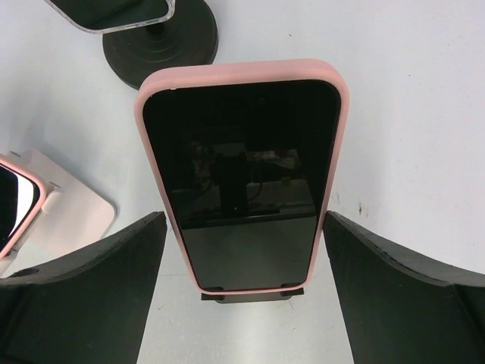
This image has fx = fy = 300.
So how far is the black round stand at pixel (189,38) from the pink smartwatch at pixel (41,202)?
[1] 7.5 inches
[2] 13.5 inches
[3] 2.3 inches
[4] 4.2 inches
1
